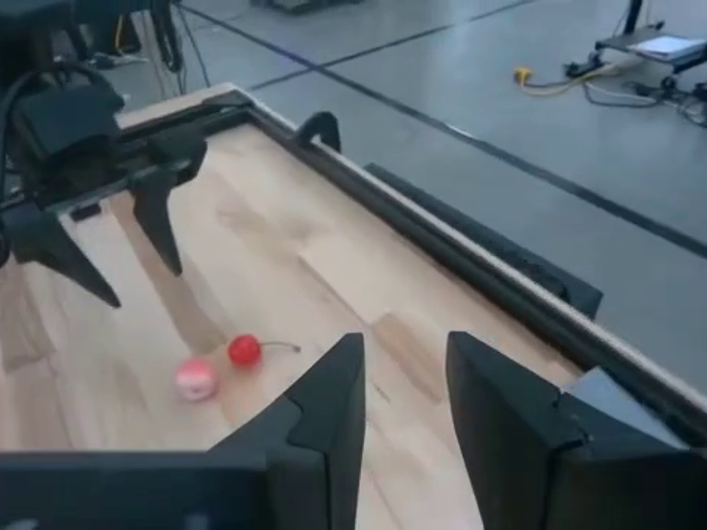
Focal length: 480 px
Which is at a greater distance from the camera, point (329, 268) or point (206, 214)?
point (206, 214)
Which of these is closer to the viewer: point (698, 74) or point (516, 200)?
point (516, 200)
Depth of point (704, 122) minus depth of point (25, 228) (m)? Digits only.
2.03
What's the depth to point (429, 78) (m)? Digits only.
3.04
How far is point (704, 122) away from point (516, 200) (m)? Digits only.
1.22
